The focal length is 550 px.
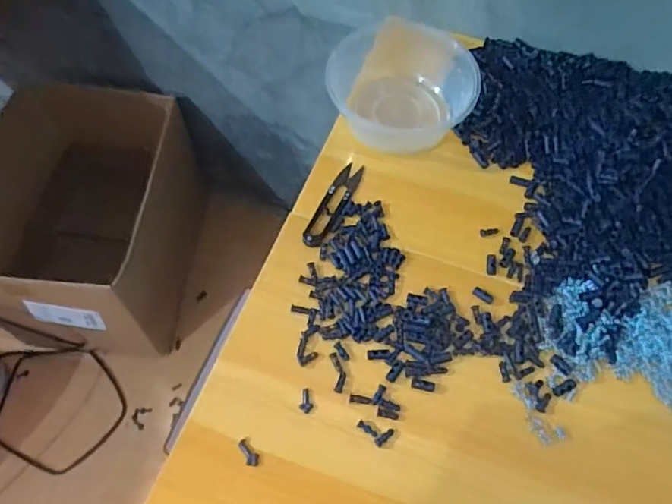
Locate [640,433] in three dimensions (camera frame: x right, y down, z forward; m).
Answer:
(0.230, 0.138, 0.414)

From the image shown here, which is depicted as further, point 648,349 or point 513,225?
point 513,225

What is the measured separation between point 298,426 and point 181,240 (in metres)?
0.621

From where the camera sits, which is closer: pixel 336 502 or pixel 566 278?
pixel 336 502

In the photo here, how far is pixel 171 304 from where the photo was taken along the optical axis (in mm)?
974

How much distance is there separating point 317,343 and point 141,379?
23.68 inches

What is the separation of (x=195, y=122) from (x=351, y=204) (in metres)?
0.570

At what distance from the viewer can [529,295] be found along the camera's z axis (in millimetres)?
467

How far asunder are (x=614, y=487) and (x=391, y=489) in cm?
16.2

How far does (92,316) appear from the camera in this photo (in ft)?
2.688

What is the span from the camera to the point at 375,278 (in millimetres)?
476

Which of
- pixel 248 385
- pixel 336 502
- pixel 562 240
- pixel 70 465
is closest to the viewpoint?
pixel 336 502

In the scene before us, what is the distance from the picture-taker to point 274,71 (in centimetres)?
77.5

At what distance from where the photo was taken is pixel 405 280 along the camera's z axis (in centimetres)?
47.6

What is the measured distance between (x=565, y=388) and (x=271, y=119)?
62.7 cm

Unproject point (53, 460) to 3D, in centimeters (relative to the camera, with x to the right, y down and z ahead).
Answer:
(-46.2, 34.1, 89.5)

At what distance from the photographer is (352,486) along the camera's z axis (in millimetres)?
398

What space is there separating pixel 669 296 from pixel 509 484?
0.217 metres

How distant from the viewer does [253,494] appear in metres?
0.399

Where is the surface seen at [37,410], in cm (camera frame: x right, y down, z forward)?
(-50.8, 27.0, 93.2)

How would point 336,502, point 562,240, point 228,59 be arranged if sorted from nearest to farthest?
point 336,502, point 562,240, point 228,59

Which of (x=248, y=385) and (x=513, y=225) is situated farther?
(x=513, y=225)

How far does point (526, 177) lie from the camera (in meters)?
0.526
